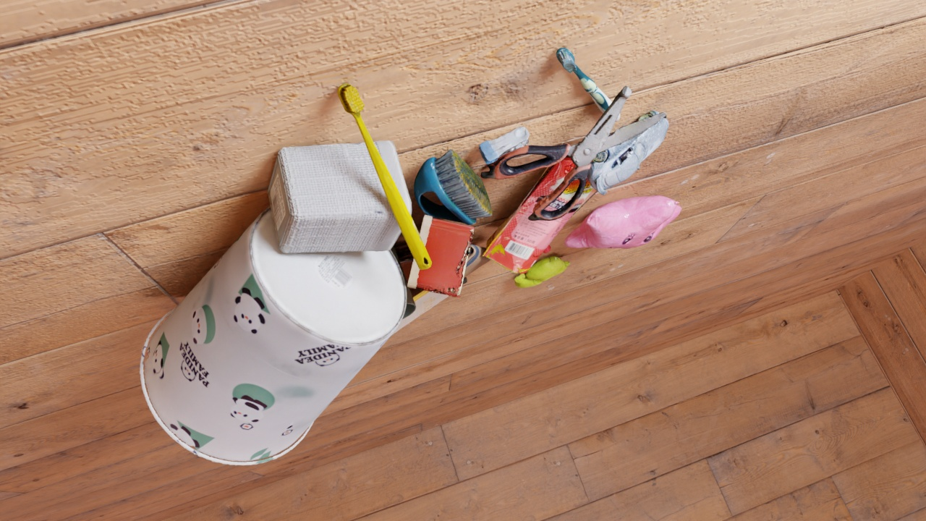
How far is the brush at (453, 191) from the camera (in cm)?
76.4
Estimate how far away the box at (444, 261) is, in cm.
81.1
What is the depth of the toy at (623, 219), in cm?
103.3
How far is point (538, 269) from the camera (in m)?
1.198
